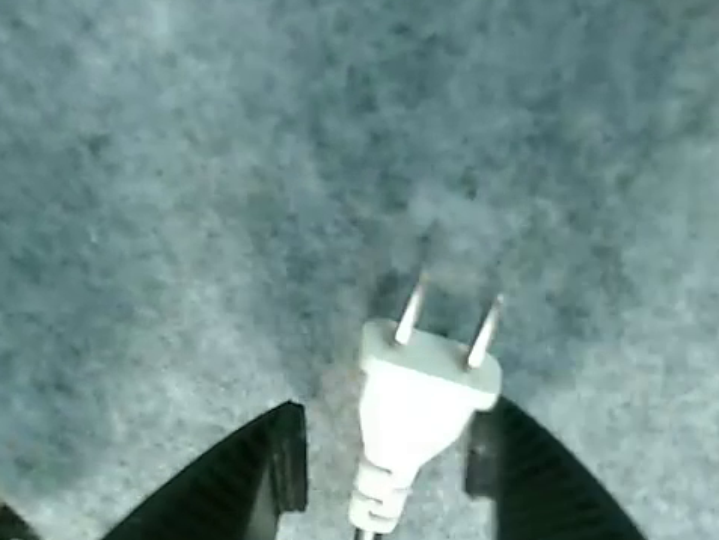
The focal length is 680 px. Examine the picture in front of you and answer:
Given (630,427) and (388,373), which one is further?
(630,427)

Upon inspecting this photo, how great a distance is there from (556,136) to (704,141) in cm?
2.2

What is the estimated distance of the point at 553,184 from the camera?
0.345 feet

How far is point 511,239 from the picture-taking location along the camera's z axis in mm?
109

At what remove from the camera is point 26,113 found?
0.106 m

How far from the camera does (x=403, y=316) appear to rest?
0.367ft

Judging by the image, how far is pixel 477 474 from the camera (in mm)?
104

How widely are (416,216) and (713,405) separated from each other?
64 millimetres

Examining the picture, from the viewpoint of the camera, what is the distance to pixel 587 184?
0.105 meters

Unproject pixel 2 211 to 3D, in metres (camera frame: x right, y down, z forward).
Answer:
(-0.058, -0.009, 0.113)

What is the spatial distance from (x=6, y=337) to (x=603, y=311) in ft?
0.341

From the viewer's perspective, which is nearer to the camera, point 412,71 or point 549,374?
point 412,71

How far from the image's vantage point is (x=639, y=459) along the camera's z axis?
0.414 feet

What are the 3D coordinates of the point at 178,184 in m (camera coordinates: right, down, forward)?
(-0.029, -0.014, 0.109)

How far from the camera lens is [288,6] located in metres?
0.097

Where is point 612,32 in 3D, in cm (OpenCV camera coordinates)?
(3.6, -3.4, 9.6)

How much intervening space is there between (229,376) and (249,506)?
3.2 cm

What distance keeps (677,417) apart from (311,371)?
0.219 feet

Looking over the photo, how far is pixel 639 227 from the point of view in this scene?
107 mm

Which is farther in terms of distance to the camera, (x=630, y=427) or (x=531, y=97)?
(x=630, y=427)

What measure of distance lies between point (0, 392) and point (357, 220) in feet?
0.244
